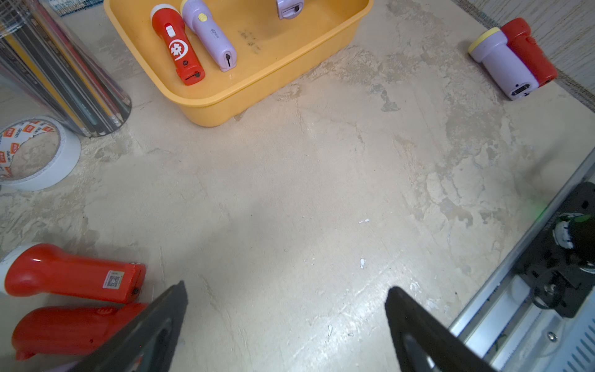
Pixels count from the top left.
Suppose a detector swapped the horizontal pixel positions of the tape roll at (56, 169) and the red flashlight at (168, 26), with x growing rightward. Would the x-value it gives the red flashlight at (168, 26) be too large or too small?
Too small.

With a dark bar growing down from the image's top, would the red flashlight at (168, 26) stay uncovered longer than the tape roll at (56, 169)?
No.

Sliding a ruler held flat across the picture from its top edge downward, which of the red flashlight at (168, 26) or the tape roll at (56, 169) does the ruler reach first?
The red flashlight.

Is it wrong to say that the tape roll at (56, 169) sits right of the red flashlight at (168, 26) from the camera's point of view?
Yes.

